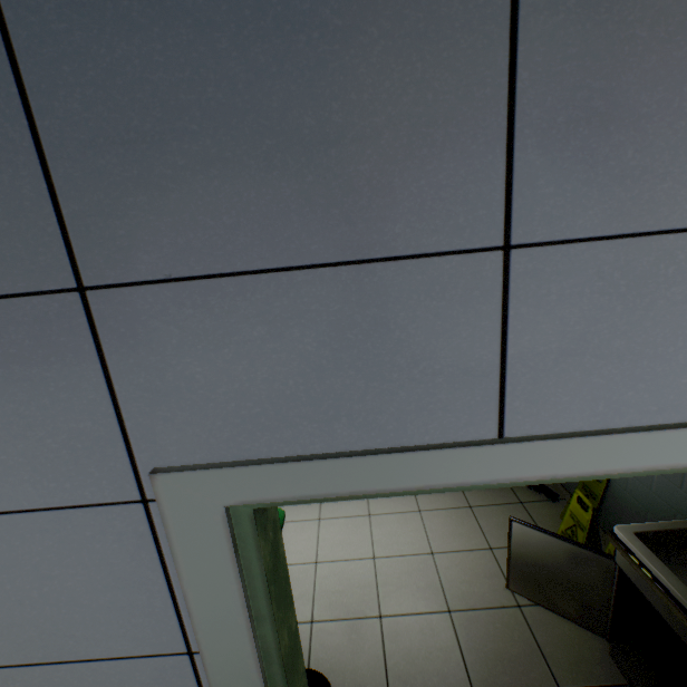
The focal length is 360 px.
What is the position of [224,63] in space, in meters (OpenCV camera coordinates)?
(-0.19, -0.46, 0.59)

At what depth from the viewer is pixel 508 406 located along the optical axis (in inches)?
30.0

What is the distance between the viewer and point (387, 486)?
79 cm

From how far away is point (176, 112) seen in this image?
0.61 meters

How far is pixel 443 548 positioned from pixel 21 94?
11.9 ft

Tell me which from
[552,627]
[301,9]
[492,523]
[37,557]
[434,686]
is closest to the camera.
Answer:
[301,9]

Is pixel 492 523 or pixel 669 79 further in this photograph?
pixel 492 523

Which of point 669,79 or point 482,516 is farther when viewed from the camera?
point 482,516

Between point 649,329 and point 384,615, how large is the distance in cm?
277

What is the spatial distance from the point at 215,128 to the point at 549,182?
594 millimetres

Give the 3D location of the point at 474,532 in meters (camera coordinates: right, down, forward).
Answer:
(1.19, 1.71, 3.23)

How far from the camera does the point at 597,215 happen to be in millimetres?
658

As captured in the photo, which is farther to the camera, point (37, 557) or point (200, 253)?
point (37, 557)

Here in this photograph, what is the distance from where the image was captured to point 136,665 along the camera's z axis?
0.97 m

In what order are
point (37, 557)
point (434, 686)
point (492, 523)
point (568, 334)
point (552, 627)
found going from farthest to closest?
point (492, 523)
point (552, 627)
point (434, 686)
point (37, 557)
point (568, 334)

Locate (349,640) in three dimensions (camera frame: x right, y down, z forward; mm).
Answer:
(42, 2048, 2450)

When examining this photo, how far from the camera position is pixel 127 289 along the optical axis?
0.69m

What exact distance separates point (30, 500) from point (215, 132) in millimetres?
902

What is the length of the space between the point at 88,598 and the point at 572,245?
138 centimetres

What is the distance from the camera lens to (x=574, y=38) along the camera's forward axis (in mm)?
583

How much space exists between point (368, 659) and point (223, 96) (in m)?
3.05

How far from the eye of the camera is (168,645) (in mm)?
946

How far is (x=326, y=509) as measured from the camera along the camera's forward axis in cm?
368
